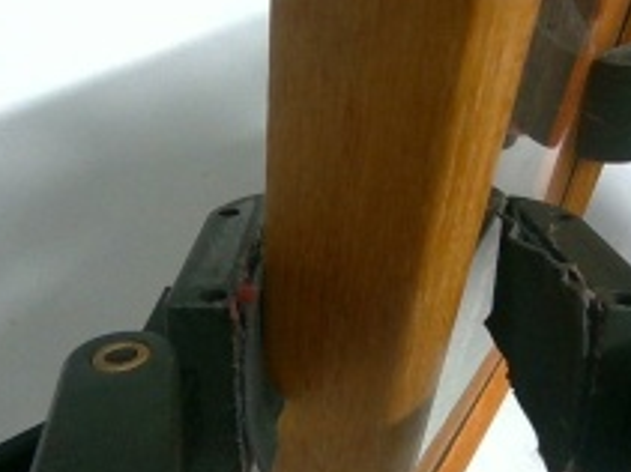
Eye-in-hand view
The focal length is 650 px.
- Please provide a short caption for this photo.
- A wooden bar stands between the dark, worn jaws of a gripper.
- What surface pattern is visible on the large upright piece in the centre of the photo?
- It shows a fine wood grain running along its length.
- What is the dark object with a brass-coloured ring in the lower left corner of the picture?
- Part of a gripper finger
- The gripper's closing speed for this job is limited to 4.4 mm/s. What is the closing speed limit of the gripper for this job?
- 4.4 mm/s
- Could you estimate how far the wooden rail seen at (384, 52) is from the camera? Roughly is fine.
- 6 cm
